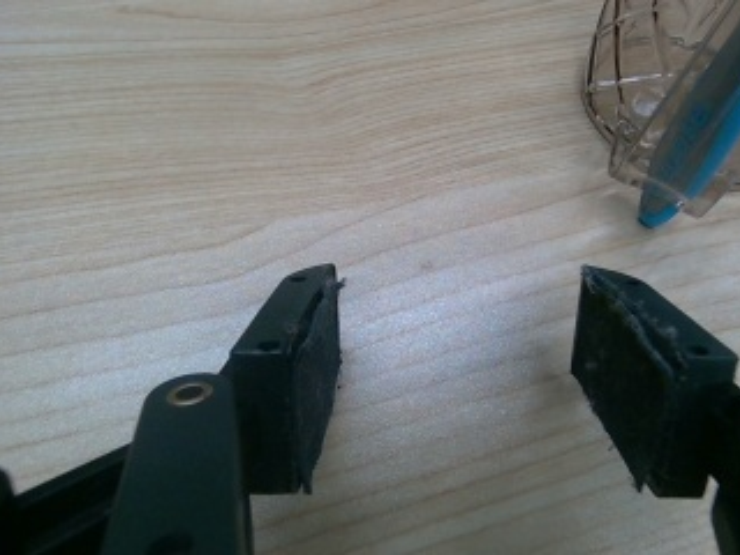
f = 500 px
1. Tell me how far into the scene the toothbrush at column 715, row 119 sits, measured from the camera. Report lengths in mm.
93
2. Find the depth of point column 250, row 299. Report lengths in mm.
117
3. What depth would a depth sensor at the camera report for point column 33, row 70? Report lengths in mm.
153
